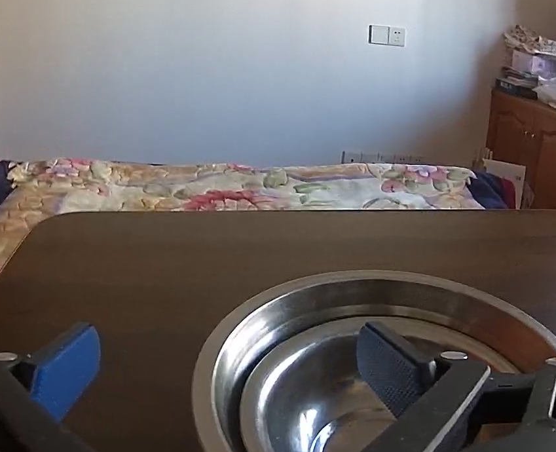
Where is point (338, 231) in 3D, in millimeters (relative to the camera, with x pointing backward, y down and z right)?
(-480, 6, 60)

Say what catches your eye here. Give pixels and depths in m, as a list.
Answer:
- small bowl (316, 408): 0.207 m
- table (162, 261): 0.409 m
- large bowl (391, 290): 0.242 m

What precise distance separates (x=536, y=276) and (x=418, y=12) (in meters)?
1.921

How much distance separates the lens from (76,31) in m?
1.859

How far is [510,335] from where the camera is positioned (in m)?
0.213

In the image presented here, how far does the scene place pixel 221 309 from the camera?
0.351 meters

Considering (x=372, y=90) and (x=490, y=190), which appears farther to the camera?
(x=372, y=90)

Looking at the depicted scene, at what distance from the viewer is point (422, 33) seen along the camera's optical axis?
2.041m

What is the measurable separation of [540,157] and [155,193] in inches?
60.98

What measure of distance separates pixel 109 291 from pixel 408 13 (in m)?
2.056

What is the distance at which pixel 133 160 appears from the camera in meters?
2.115

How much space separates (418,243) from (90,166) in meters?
1.158

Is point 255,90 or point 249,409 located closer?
point 249,409

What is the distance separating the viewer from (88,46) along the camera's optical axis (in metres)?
1.893

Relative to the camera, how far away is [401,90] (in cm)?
213.7

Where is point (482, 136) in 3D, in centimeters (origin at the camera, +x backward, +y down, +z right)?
(-225.8, -43.6, 102.6)

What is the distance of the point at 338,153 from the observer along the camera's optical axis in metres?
2.224
